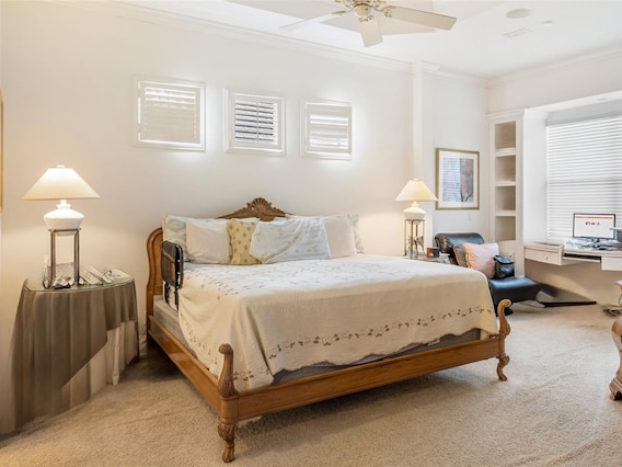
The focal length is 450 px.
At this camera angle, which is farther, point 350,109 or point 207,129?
point 350,109

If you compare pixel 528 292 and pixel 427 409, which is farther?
pixel 528 292

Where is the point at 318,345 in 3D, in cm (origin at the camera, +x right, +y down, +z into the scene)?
(4, 60, 240)

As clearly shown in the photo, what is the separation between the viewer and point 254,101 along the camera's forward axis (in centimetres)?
430

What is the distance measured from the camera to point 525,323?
4611 millimetres

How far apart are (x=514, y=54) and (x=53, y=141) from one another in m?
4.68

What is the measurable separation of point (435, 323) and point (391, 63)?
135 inches

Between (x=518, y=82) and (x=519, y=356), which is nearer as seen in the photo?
(x=519, y=356)

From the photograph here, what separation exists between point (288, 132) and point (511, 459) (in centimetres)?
338

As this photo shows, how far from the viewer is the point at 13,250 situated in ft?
10.9

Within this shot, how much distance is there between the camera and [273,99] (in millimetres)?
4393

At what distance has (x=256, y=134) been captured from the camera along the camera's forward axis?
14.2ft

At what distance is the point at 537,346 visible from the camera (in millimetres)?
3848

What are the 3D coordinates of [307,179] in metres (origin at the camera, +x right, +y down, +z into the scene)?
(-0.04, -0.56, 4.63)

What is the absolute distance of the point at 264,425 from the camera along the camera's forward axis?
2463mm

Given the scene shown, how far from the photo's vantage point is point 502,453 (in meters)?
2.18

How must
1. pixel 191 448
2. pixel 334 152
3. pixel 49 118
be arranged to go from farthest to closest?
1. pixel 334 152
2. pixel 49 118
3. pixel 191 448

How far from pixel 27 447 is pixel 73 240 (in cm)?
150

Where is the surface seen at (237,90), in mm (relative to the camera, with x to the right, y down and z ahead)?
(-696, -1344, 4201)

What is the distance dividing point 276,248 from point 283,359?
1469 mm

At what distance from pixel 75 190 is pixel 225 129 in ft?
5.22

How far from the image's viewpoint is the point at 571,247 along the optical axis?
17.2 feet

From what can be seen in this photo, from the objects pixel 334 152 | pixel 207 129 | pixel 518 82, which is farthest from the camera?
pixel 518 82
